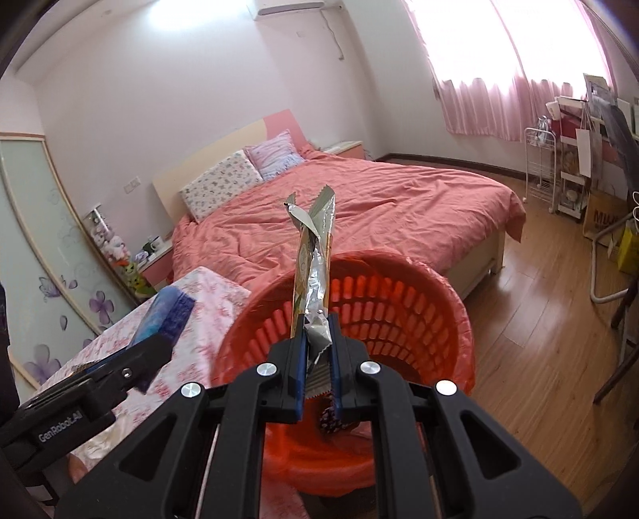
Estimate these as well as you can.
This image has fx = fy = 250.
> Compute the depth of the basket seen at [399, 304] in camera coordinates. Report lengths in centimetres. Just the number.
30.9
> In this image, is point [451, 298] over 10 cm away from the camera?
Yes.
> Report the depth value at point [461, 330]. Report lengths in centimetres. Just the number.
17.7
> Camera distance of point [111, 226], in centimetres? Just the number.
168.6
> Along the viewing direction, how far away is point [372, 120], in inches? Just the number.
102.3
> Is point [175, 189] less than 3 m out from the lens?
Yes.
